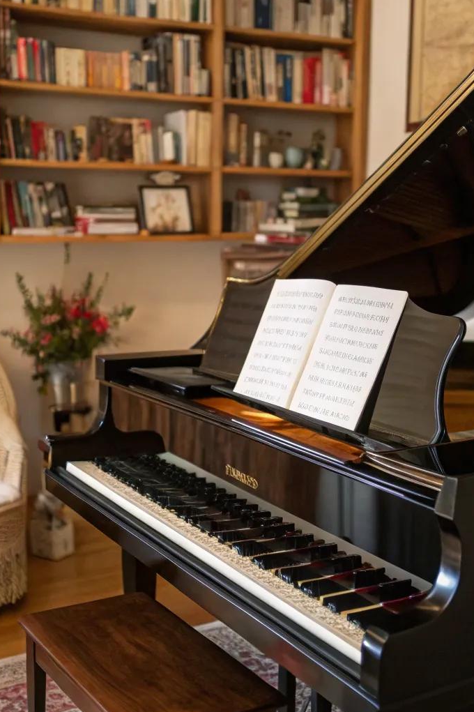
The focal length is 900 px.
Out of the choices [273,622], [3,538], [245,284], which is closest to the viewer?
[273,622]

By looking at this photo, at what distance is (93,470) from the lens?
234 cm

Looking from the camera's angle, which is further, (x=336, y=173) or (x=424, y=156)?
(x=336, y=173)

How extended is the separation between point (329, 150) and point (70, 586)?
2.37 m

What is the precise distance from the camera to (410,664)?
1279mm

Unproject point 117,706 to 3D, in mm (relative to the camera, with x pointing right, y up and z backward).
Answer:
(-206, -606, -1619)

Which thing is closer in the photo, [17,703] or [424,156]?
[424,156]

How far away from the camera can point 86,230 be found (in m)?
3.81

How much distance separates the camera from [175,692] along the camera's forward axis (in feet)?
5.49

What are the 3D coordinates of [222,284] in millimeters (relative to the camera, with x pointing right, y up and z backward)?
(-71, 358, -4464)

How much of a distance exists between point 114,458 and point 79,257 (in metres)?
1.86

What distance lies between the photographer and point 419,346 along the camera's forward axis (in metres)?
1.72

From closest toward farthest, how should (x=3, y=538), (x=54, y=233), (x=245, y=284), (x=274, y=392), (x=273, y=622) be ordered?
1. (x=273, y=622)
2. (x=274, y=392)
3. (x=245, y=284)
4. (x=3, y=538)
5. (x=54, y=233)

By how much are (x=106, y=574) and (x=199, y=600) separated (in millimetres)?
1827

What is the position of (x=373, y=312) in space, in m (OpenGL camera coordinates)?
(0.26, 0.08, -1.71)

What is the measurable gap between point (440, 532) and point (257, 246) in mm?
2748

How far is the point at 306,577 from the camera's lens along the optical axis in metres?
1.58

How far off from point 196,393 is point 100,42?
237cm

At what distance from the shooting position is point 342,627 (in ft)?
4.63

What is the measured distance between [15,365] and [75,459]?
176cm

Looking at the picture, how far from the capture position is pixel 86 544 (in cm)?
381

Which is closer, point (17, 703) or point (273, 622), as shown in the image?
point (273, 622)

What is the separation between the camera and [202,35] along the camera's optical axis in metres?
3.97
